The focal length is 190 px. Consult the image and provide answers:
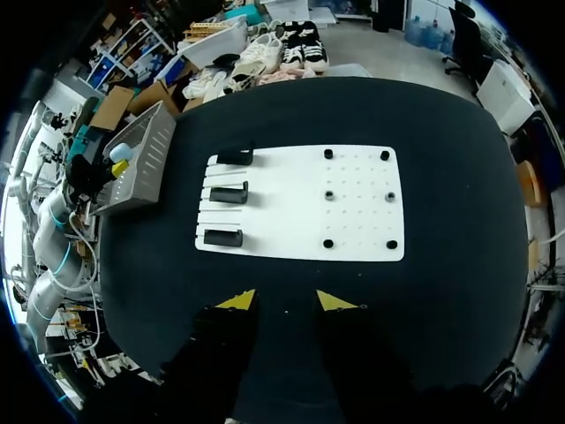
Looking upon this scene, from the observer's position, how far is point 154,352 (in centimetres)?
26.6

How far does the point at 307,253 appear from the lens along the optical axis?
22.6cm

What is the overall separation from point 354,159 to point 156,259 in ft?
1.268

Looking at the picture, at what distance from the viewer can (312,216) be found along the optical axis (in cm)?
23.3

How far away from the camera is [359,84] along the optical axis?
0.264m

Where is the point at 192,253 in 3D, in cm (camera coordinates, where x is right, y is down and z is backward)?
(-15.3, 5.1, -27.5)

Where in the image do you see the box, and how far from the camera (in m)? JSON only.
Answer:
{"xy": [146, 163], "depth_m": 0.279}

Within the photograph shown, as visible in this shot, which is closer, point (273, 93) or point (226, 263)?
point (226, 263)

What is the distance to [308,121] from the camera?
0.886 ft

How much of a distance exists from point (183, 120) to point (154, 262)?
0.336m

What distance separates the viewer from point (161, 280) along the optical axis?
0.933 feet

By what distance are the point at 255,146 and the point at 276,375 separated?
365 mm

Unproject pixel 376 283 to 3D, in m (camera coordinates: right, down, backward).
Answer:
(0.114, 0.079, -0.207)

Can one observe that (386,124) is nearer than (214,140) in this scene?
Yes

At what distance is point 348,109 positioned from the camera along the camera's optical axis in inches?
10.18

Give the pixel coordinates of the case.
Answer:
(120, 152)

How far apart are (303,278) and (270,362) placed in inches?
5.63

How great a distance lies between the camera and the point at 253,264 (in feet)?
0.812

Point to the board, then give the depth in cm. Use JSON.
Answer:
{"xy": [352, 222], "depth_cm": 22.0}

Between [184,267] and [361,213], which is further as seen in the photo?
[184,267]
